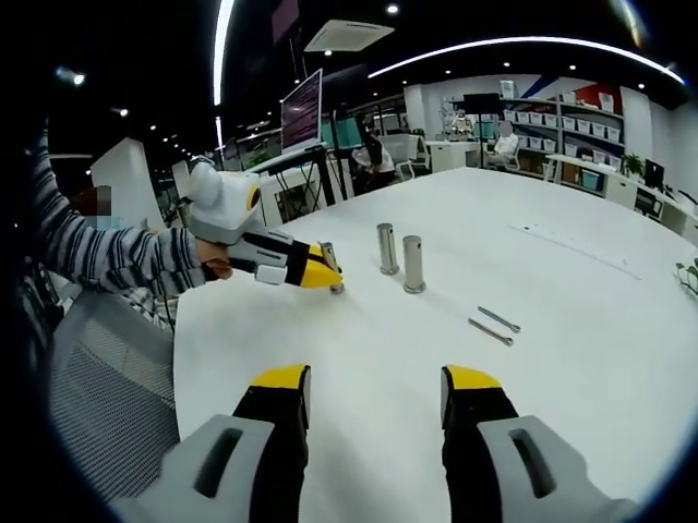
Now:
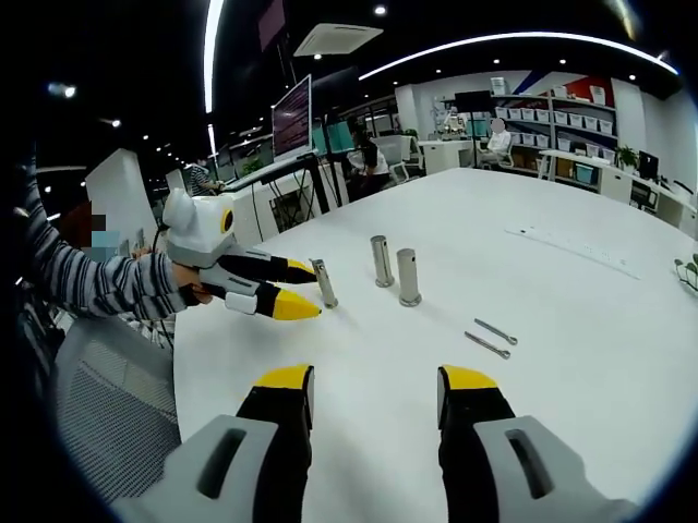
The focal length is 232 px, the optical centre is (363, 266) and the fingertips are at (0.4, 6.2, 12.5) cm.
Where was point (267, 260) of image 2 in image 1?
[288, 244]
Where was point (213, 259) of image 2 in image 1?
[236, 236]
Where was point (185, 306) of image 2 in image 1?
[204, 282]
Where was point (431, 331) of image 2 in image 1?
[434, 319]
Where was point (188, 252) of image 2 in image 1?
[212, 228]
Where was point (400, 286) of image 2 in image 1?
[405, 273]
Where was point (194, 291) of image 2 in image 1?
[211, 267]
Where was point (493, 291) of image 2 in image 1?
[496, 282]
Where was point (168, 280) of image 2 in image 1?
[190, 255]
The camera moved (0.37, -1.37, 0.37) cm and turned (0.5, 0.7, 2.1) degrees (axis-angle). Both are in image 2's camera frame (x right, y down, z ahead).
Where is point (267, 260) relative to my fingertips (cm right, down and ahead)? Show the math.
In image 1: (288, 244)
Lens distortion: too large to triangulate
Estimated depth: about 25.7 cm
Right of the camera: about -11.3 cm
Down from the camera: about -0.6 cm
From the fingertips = (right, down, depth) - fingertips = (-11.3, -0.6, 25.7) - (0.4, 6.2, 12.5) = (-11.7, -6.8, 13.2) cm
Would closing now pinch that exact spot? no
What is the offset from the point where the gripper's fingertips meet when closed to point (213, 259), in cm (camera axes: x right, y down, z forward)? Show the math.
In image 1: (236, 236)
Lens distortion: too large to triangulate
Estimated depth: about 19.7 cm
Right of the camera: about -15.1 cm
Down from the camera: about -0.6 cm
From the fingertips = (right, down, depth) - fingertips = (-15.1, -0.6, 19.7) - (0.4, 6.2, 12.5) = (-15.5, -6.8, 7.2) cm
Would closing now pinch that exact spot? no
